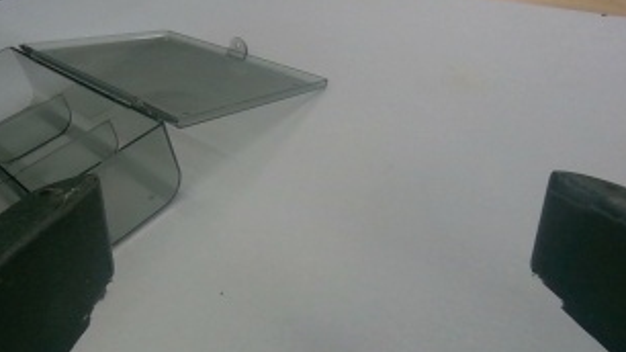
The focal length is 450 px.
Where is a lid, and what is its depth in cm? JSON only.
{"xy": [187, 80], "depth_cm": 32.8}
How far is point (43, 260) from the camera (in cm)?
6.9
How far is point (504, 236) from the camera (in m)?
0.20
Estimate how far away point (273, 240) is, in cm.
20.8
